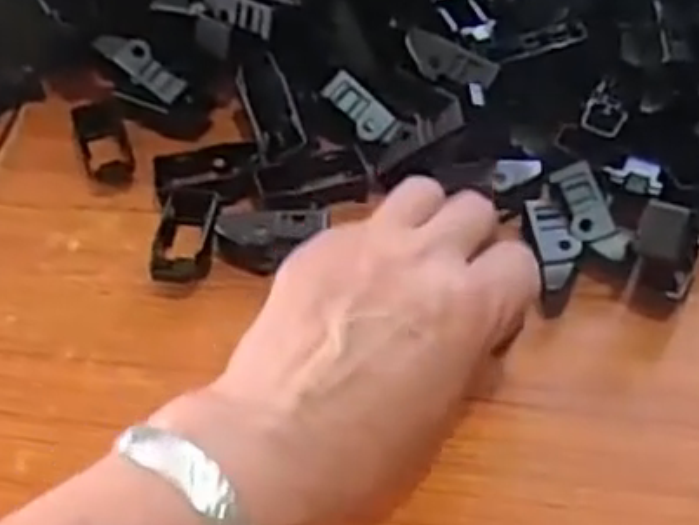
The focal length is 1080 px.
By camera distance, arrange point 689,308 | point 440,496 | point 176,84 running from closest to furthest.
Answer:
point 440,496
point 689,308
point 176,84

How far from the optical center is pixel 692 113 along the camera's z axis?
0.480 m

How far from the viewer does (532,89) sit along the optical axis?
50.9 centimetres

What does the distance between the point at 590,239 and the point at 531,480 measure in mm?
109

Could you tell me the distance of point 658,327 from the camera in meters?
0.447

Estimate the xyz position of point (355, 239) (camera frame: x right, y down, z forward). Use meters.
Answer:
(0.002, -0.008, 0.378)

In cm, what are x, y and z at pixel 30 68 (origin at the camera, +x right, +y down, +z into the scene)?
(-15.9, -9.7, 54.6)

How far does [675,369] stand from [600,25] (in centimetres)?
17.2

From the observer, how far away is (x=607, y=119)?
478mm

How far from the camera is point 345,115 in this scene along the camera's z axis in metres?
0.504

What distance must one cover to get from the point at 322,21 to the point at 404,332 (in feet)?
0.722

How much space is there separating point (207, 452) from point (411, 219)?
0.369ft

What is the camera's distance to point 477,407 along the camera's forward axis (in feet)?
1.398

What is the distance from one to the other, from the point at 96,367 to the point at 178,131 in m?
0.139

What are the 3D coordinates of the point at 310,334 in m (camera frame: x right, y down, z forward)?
(-0.013, 0.024, 0.354)

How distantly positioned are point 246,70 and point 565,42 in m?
0.148

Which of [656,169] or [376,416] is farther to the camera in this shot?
[656,169]

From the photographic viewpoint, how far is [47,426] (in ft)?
1.430

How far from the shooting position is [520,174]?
477mm

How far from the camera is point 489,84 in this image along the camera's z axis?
0.476m

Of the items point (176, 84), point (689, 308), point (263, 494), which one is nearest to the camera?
point (263, 494)
